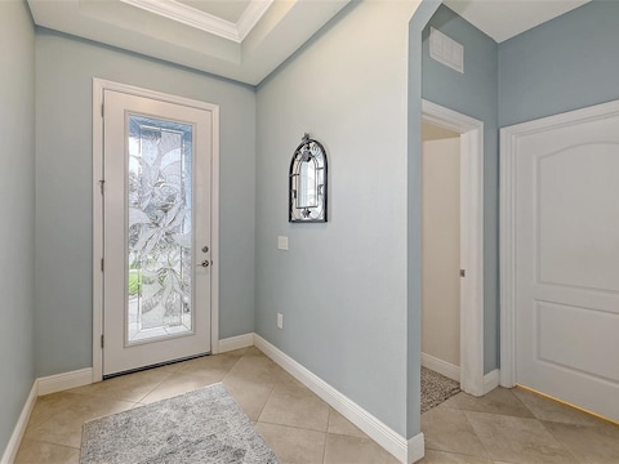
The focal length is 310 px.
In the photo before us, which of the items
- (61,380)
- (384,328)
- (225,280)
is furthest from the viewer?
(225,280)

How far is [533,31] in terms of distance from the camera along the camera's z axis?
96.2 inches

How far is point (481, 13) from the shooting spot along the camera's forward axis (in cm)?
226

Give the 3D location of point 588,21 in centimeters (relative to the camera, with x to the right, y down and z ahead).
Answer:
(184, -141, 221)

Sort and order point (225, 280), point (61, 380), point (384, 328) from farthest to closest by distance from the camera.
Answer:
1. point (225, 280)
2. point (61, 380)
3. point (384, 328)

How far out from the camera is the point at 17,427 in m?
1.53

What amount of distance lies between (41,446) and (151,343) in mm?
960

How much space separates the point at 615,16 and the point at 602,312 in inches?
74.7

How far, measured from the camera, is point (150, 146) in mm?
2459

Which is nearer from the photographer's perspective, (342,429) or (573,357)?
(342,429)

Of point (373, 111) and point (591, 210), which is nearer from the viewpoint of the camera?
point (373, 111)

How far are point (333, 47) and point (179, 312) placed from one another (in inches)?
95.7

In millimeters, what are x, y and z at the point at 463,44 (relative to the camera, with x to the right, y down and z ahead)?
(1097, -1360, 2327)

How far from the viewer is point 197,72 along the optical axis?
2.69 m

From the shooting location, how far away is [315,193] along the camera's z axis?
2.27 metres

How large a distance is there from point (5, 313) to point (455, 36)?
10.5 ft

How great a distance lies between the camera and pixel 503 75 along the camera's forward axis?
2577 mm

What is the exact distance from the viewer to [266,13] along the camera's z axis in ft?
7.25

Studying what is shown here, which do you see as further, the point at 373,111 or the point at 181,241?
the point at 181,241

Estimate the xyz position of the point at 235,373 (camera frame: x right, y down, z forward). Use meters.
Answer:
(-0.63, 1.17, 2.49)

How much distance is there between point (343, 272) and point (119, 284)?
5.79 ft

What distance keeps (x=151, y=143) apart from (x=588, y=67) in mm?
3214

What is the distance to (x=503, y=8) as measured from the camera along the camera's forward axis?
2.22m
